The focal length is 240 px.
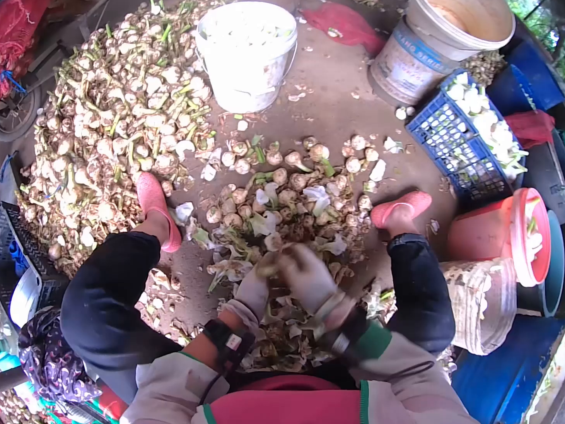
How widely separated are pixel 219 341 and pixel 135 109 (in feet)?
2.28

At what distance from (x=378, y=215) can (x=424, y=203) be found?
0.576 feet

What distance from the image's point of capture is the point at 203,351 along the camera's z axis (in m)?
0.31

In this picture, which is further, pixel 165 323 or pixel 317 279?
pixel 165 323

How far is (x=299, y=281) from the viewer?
381mm

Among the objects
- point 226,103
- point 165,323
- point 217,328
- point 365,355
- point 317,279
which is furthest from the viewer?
point 226,103

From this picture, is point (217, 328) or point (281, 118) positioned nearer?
point (217, 328)

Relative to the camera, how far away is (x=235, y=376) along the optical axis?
0.32 m

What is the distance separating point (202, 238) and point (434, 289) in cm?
60.1

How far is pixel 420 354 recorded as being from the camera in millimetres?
275

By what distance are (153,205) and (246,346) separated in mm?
446

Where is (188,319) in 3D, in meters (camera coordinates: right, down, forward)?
(-0.270, 0.301, 0.594)

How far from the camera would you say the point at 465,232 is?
65.2 cm

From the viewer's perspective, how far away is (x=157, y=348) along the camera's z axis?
0.28 metres

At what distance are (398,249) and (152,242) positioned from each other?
0.59 metres

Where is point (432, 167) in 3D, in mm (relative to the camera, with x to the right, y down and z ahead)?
(591, -186, 797)

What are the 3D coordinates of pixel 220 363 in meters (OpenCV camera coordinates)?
(-0.091, 0.215, 0.283)

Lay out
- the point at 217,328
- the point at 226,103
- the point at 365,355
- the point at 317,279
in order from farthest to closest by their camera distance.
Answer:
1. the point at 226,103
2. the point at 317,279
3. the point at 217,328
4. the point at 365,355

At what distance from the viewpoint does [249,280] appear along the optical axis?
0.38 metres

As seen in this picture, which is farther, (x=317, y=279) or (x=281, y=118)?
(x=281, y=118)

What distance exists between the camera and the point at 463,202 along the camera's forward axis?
0.77 metres

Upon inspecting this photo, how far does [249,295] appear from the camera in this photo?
36.8 cm

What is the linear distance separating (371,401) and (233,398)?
0.522ft
